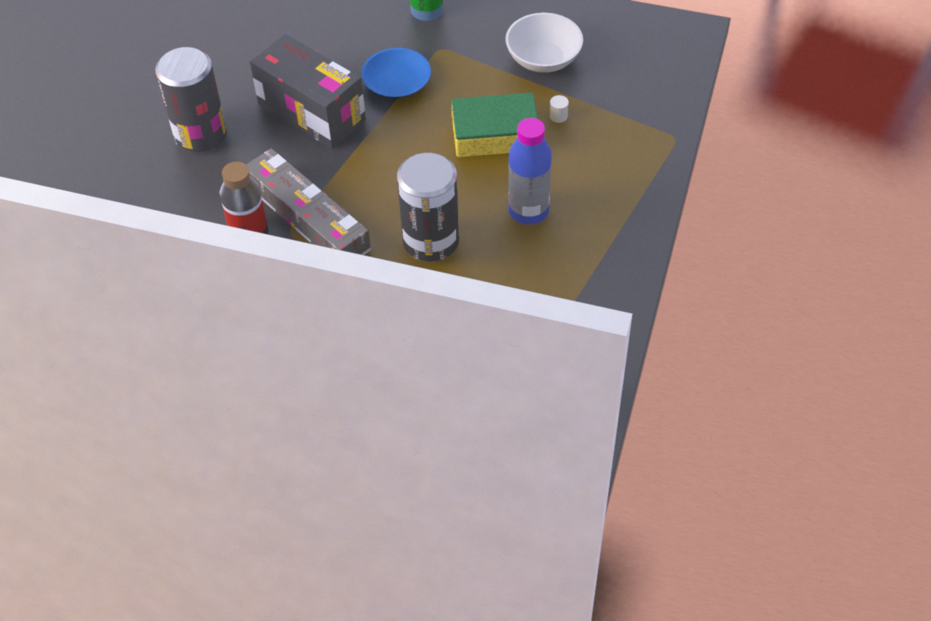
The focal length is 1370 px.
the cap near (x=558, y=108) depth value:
170 centimeters.
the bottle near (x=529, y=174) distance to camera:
155 centimeters.
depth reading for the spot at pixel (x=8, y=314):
119 centimeters.
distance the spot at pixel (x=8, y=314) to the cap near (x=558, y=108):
77 centimeters.
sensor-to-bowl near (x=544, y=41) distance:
180 centimeters.
